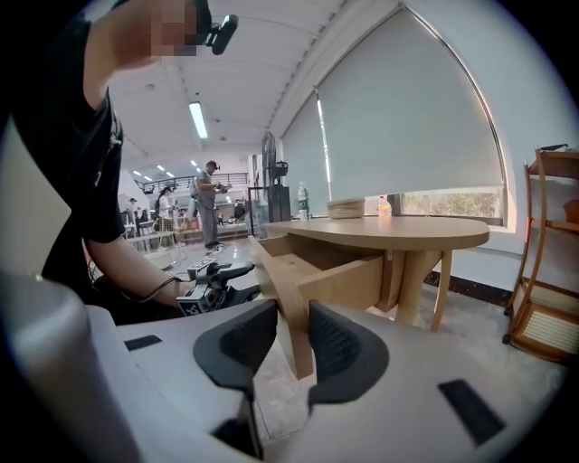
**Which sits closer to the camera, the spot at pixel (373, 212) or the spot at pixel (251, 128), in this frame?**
spot at pixel (373, 212)

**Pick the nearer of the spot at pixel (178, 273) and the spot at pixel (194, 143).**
spot at pixel (178, 273)

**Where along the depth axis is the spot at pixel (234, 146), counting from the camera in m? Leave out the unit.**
4.01

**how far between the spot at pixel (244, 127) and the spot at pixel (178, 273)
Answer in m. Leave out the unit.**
3.93

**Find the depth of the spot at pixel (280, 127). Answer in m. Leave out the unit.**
3.06

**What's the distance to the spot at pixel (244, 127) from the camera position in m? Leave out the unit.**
3.26

